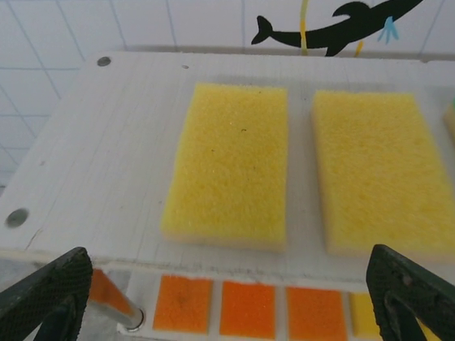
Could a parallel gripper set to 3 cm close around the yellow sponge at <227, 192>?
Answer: No.
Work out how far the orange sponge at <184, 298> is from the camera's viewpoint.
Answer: 40.9 cm.
